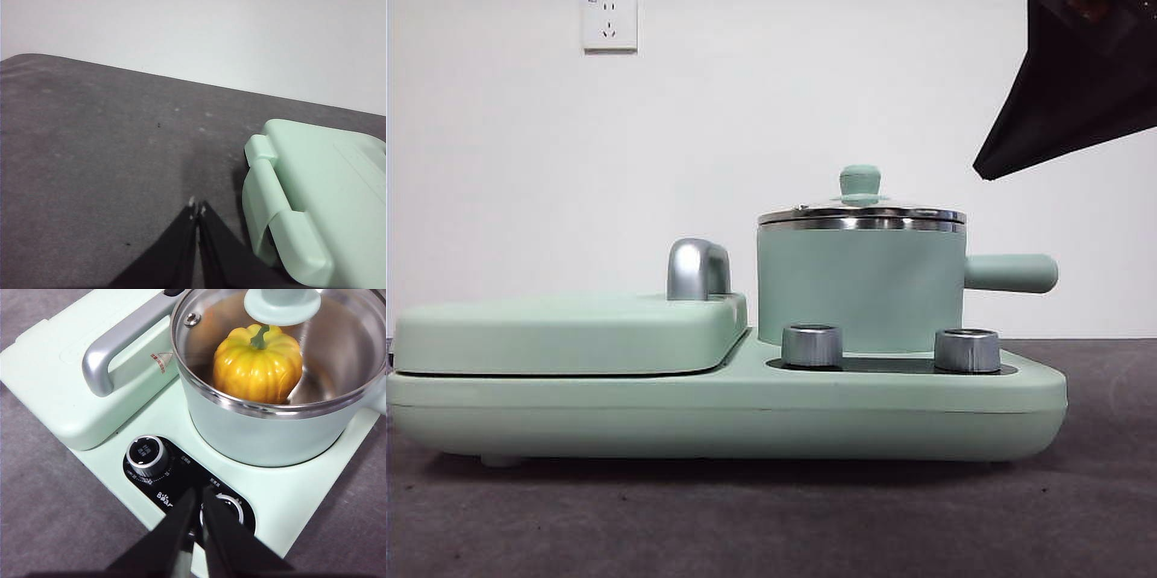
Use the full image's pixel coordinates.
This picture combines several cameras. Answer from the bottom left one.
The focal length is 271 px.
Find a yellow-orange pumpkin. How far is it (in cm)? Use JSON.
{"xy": [258, 363], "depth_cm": 22.4}
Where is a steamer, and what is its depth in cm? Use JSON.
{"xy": [265, 434], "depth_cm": 18.9}
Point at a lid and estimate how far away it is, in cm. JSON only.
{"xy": [205, 319], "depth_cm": 23.6}
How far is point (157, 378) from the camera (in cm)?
27.9
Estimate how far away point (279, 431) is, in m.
0.18
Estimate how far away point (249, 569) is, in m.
0.07
